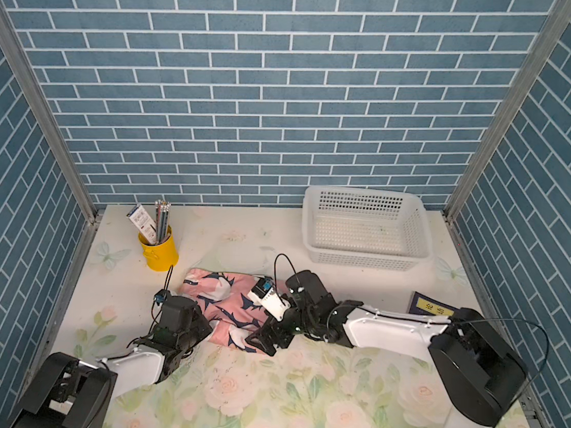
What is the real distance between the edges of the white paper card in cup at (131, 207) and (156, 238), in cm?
10.8
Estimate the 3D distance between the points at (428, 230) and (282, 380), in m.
0.574
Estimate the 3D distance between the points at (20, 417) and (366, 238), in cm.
96.8
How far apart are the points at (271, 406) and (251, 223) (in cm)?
57.1
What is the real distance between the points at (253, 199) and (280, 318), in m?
0.529
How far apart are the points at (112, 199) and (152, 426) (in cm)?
72.4
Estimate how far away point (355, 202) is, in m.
1.177
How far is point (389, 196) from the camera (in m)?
1.155
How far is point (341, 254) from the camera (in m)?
1.027
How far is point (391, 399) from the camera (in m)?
0.861
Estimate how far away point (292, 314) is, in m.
0.795
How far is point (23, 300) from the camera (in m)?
0.918
